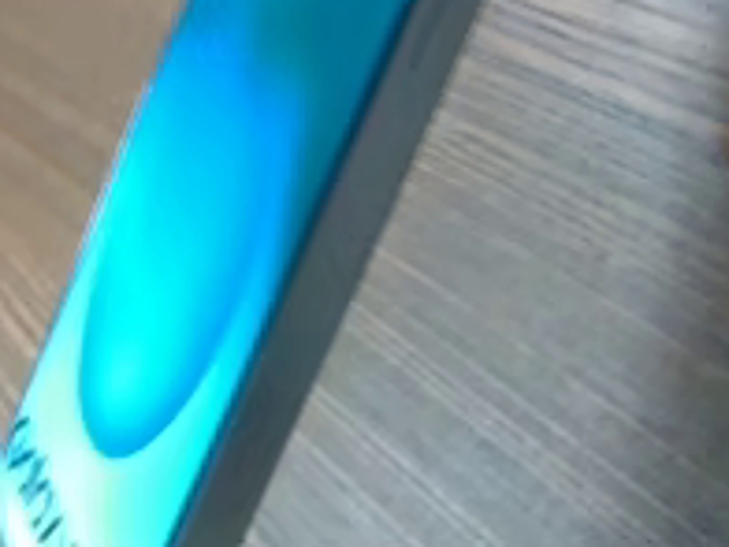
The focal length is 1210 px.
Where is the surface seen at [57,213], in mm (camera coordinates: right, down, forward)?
(-95, -18, 362)

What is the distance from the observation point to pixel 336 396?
26.3cm

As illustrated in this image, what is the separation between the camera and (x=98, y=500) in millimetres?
136

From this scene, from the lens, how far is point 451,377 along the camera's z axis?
0.780 ft

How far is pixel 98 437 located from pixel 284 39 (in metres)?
0.05

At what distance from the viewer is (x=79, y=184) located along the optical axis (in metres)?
0.35

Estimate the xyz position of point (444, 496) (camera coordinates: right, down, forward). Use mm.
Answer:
(14, 42, 237)

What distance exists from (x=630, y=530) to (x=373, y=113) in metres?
0.11

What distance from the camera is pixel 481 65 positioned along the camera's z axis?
0.23m

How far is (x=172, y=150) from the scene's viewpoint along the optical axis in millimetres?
143

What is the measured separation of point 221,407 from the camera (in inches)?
4.83

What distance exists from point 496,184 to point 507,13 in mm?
32

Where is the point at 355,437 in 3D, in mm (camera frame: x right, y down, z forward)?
(-3, 34, 257)

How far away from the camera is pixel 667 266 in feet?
0.67

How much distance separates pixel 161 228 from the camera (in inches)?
5.54
